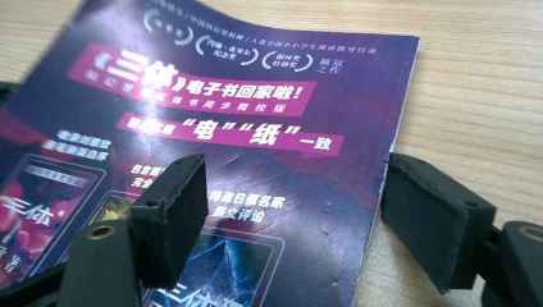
How much depth separates pixel x=343, y=289 from pixel x=354, y=70? [cm]
about 4.8 cm

How much depth separates pixel x=479, y=27 from pixel x=351, y=19? [cm]
about 2.9 cm

How much depth separates pixel x=118, y=238 from pixel x=56, y=68? [cm]
about 9.4 cm

Estimate how far pixel x=56, y=68 lies from pixel x=351, y=19 in the physical scene. [cm]
about 17.5 cm

Distance of pixel x=447, y=178 from the lens? [cm]
about 6.8 cm

What's the spatial distance between pixel x=354, y=70 and pixel x=447, y=178? [cm]
about 8.1 cm

What's the as-the-crow-flies distance from pixel x=118, y=238 to pixel x=343, y=289? [cm]
about 6.6 cm

